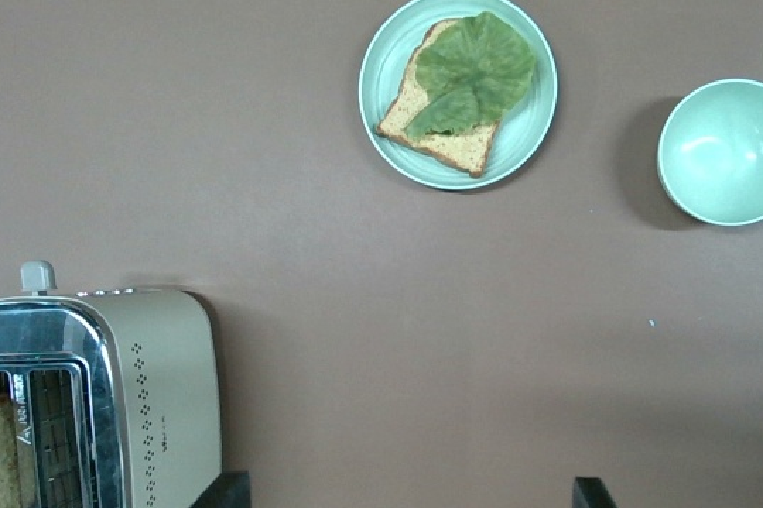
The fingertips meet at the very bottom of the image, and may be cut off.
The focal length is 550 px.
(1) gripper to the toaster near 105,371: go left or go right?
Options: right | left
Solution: left
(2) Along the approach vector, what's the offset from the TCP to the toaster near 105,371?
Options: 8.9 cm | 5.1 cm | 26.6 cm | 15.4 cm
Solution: 26.6 cm
